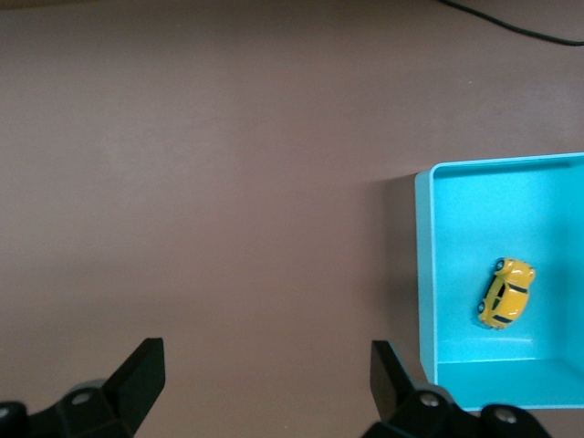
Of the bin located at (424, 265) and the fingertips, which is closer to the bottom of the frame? The fingertips are nearer the bottom of the frame than the bin located at (424, 265).
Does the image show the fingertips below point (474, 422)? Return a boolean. False.
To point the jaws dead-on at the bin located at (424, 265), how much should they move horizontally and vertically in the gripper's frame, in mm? You'd move 198 mm to the right and 42 mm down.
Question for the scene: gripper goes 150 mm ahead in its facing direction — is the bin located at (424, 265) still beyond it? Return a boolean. true
